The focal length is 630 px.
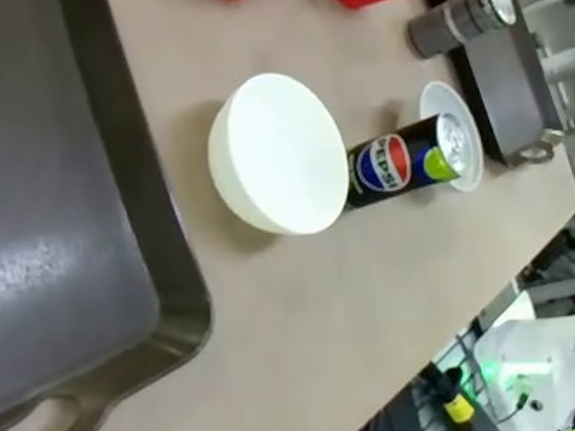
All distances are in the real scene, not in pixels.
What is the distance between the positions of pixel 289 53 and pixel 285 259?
0.18 m

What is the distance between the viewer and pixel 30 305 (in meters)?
0.31

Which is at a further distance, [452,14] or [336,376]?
[452,14]

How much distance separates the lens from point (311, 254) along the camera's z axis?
0.48 metres

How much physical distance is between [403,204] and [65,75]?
0.35 metres

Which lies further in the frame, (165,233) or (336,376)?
(336,376)

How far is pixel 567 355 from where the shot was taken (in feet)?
2.82

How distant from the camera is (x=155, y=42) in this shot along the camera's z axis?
1.382 feet

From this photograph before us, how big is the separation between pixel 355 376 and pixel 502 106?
1.649ft

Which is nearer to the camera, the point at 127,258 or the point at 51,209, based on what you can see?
the point at 51,209

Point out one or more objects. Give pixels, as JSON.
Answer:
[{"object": "grey-blue bowl", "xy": [457, 106]}]

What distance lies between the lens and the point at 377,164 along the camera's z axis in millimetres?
478

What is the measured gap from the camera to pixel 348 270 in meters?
0.51

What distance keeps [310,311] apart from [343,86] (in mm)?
218

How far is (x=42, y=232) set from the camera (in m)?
0.33

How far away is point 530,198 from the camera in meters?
0.84

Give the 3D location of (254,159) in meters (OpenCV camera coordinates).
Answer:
(-0.022, -0.037, 0.409)

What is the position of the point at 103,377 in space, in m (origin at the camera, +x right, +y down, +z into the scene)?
(-0.102, 0.088, 0.327)
